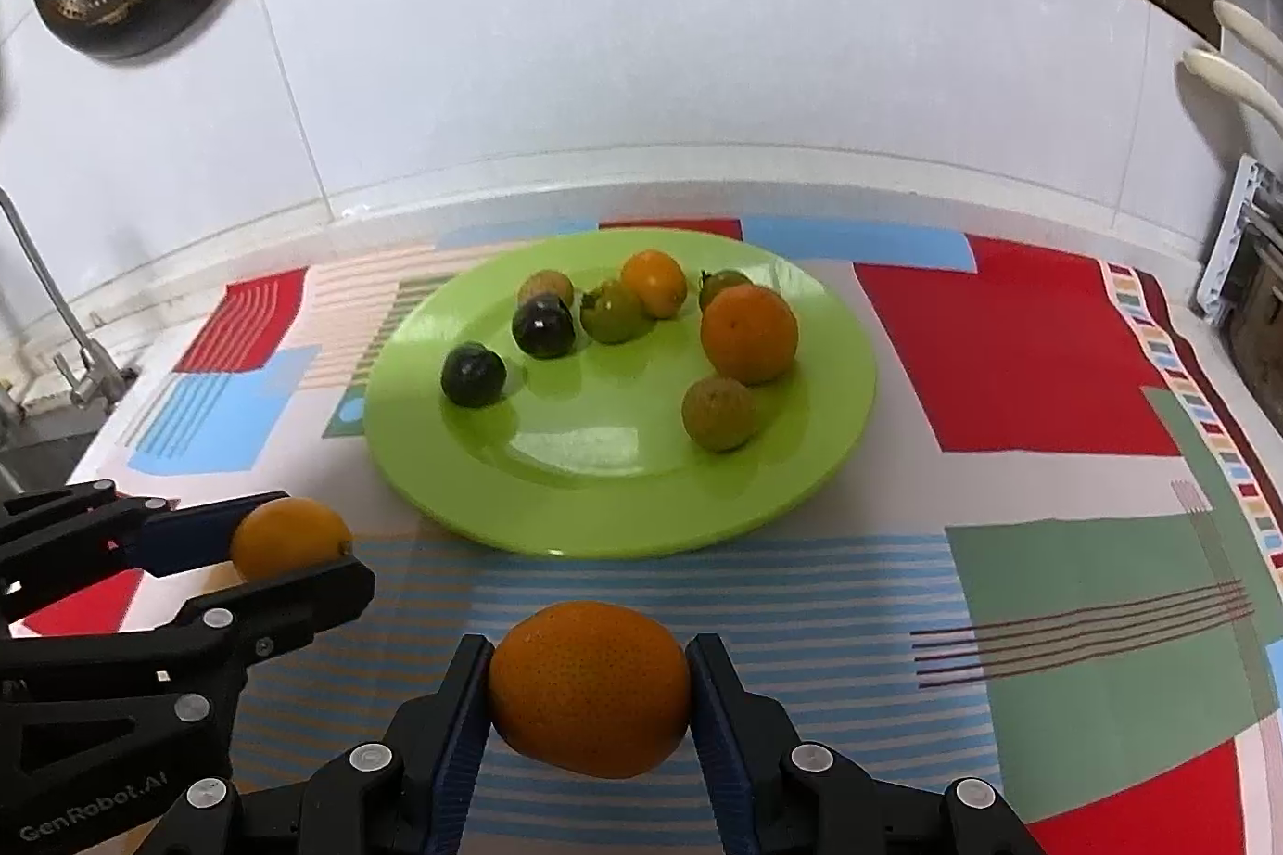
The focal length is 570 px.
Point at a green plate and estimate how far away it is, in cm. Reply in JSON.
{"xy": [583, 463], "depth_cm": 21.3}
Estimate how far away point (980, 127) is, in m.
0.243
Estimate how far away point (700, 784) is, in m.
0.140
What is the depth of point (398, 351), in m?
0.255
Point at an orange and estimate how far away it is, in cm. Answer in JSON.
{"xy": [589, 684], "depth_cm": 9.7}
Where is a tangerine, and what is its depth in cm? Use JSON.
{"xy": [285, 533], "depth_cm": 13.7}
